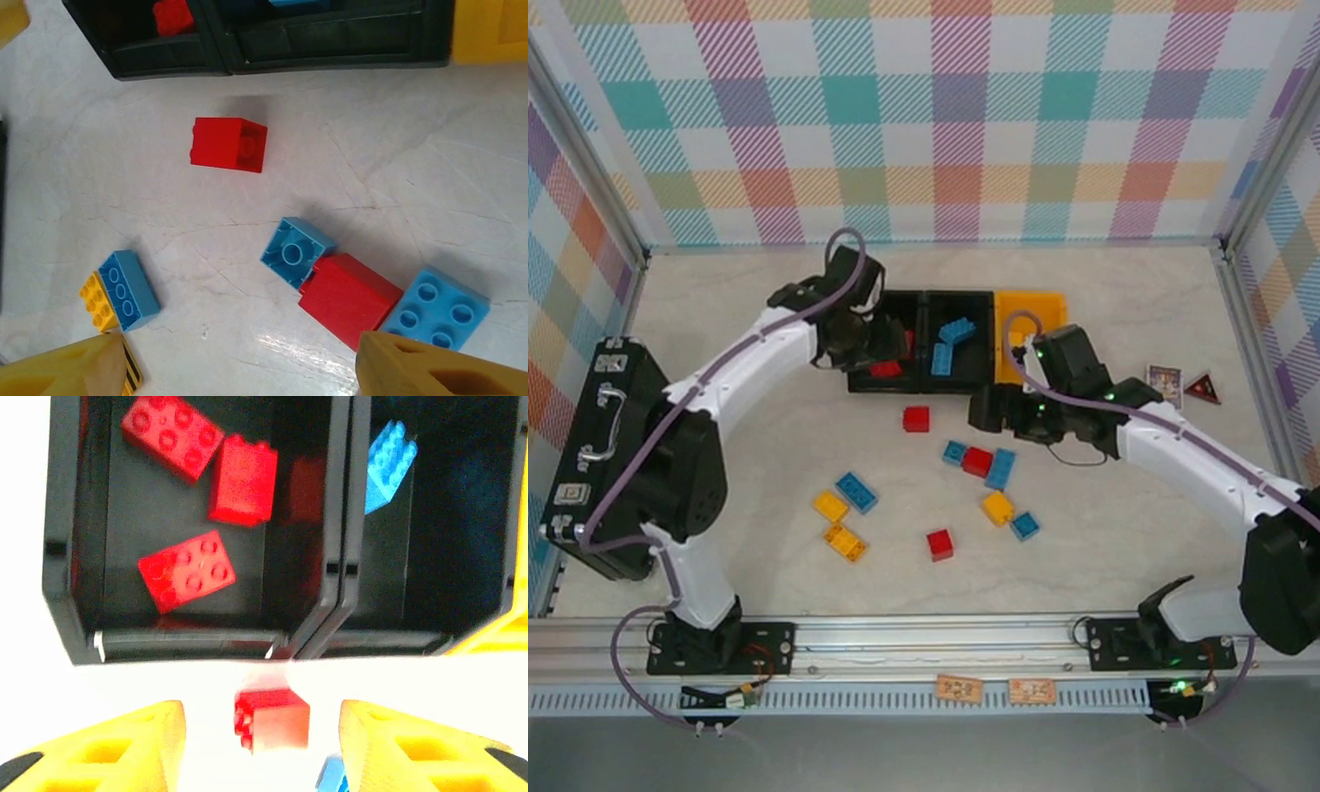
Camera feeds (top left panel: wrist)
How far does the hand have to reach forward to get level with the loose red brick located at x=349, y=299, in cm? 7.4 cm
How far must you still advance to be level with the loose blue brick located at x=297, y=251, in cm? 11.7 cm
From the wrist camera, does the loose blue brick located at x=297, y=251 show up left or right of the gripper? right
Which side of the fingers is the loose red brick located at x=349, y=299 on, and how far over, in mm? right 56 mm
